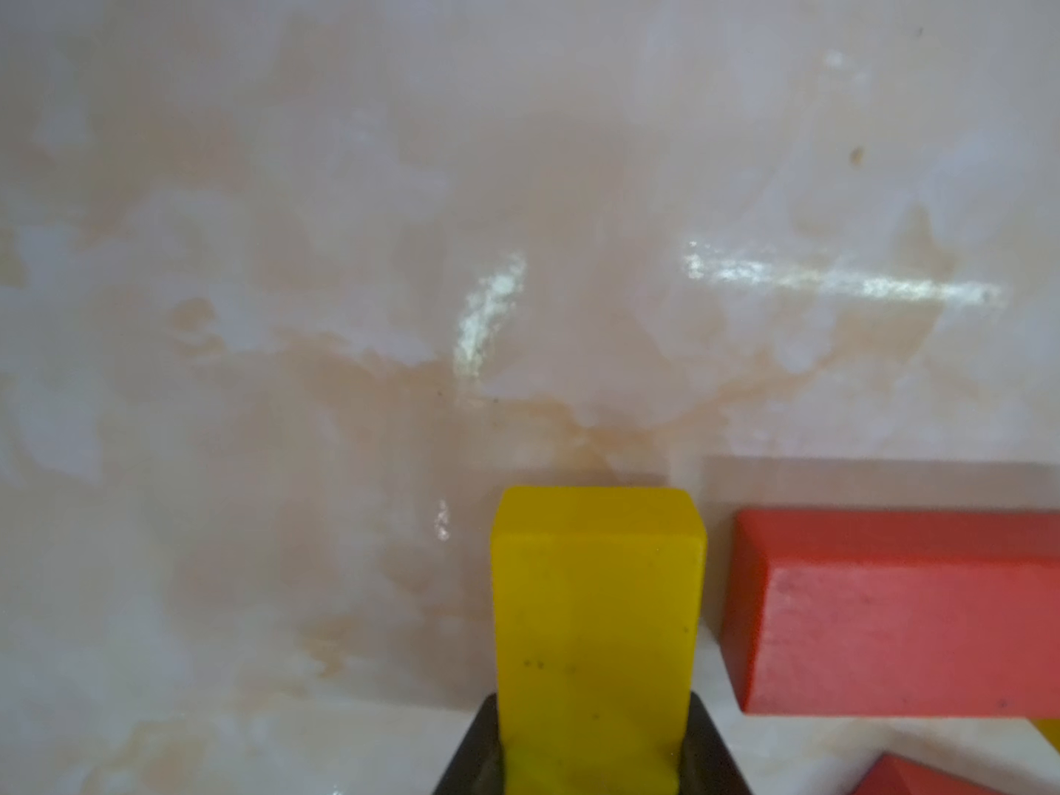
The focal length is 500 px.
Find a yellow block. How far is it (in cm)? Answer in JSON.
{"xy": [596, 552], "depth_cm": 6.9}
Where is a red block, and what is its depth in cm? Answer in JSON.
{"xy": [971, 614], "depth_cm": 7.6}
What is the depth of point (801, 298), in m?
0.074
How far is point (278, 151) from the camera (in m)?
0.067
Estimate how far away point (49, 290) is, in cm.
7.3
